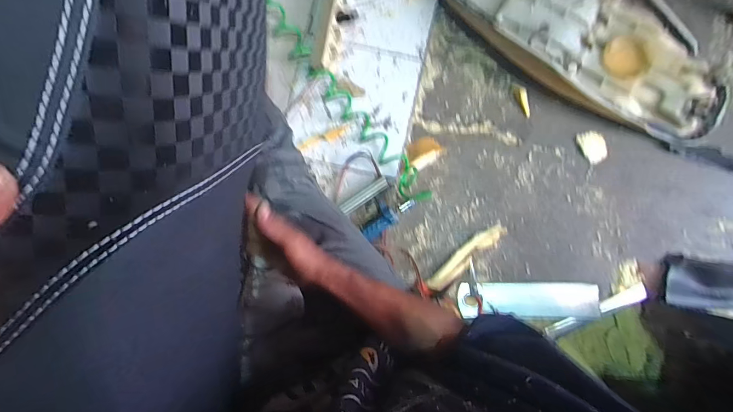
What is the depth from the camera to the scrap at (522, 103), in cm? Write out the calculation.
Opposite edges: (520, 85), (526, 117)
Real span across the line of sight ≈ 7.7 cm
Span in pixels = √((526 − 520)² + (117 − 85)²) = 33 px
Focal length ≈ 360 px
Depth = focal length × real span ÷ span in pixels = 360 × 7.7 ÷ 33 = 84.0 cm
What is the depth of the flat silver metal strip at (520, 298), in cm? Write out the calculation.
Opposite edges: (457, 300), (599, 300)
Real span across the line of sight ≈ 32.0 cm
Span in pixels = 599 − 457 = 142 px
Depth = focal length × real span ÷ span in pixels = 360 × 32.0 ÷ 142 = 81.1 cm
